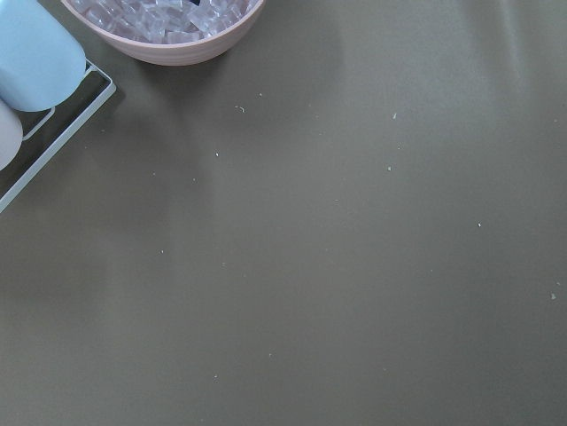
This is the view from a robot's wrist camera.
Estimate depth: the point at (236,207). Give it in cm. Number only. 41.3
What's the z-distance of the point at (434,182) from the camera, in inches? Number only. 17.4
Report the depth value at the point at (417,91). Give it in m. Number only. 0.455
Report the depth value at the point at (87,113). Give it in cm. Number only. 40.2
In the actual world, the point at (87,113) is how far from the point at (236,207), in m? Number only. 0.171
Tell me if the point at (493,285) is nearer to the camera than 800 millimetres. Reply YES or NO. YES.
